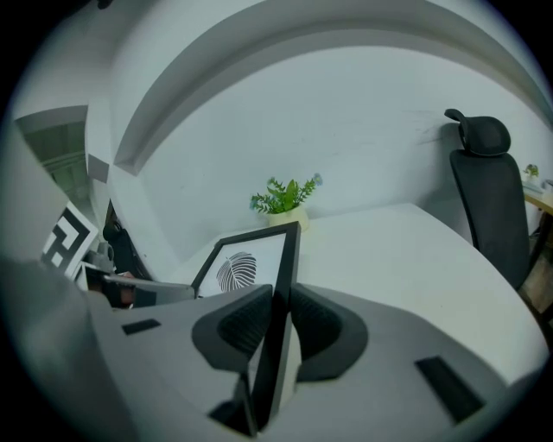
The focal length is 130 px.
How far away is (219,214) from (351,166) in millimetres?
568

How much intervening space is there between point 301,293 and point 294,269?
0.033 meters

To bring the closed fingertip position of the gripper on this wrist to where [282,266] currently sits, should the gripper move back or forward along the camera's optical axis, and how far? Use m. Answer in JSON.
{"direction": "forward", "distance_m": 0.023}

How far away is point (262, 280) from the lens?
0.130m

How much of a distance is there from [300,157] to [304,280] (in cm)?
36.6

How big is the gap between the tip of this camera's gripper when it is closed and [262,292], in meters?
0.015

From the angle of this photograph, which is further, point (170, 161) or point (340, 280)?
point (170, 161)

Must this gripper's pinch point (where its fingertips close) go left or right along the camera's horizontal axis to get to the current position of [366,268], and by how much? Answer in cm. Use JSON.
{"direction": "right", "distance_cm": 16.1}

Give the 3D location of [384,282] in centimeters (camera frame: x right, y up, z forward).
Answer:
(16.2, -9.9, 15.9)

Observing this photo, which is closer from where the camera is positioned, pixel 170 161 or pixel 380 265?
pixel 380 265

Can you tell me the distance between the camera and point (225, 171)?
1.598 feet

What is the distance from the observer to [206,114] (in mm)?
404

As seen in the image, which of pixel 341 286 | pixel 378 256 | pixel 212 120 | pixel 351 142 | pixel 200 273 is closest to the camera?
pixel 200 273

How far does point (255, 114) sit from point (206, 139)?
23.6 cm

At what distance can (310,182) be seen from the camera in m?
0.345

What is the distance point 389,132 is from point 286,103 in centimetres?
34.4

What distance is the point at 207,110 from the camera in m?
0.396

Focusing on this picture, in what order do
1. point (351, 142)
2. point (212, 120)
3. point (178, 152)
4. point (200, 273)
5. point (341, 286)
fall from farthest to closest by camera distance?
point (178, 152) > point (212, 120) > point (351, 142) > point (341, 286) > point (200, 273)

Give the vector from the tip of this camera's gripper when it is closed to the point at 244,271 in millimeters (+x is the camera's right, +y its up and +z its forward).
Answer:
(-34, -8, 37)

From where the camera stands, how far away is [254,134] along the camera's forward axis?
0.405 meters

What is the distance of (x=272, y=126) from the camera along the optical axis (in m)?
0.382

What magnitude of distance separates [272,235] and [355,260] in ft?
0.583

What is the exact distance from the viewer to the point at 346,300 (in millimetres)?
71

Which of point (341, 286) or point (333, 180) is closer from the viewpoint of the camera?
point (341, 286)

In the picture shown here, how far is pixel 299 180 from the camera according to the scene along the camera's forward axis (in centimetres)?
43.5

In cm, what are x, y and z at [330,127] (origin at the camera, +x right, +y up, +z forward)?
(15.8, 28.7, 34.2)

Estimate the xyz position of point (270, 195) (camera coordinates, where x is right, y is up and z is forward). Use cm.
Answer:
(-2.8, 7.7, 41.5)
